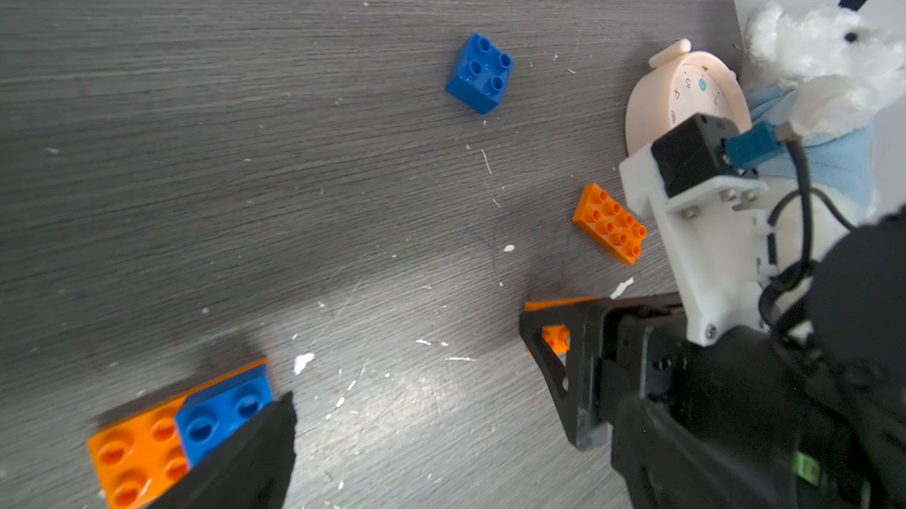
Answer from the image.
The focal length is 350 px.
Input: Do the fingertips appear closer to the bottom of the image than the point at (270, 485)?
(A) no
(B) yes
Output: A
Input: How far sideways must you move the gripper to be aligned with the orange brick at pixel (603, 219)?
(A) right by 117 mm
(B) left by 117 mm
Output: A
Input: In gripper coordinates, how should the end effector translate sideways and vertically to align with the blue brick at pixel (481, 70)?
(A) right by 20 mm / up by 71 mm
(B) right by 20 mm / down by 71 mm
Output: A
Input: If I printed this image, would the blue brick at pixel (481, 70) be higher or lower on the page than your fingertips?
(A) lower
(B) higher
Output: B
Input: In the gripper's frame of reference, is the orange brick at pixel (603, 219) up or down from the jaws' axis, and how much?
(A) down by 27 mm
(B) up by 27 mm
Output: A
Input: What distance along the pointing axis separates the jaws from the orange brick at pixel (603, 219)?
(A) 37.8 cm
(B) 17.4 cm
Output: B
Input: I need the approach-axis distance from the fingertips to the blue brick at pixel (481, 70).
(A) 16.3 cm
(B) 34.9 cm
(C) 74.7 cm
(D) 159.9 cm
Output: A
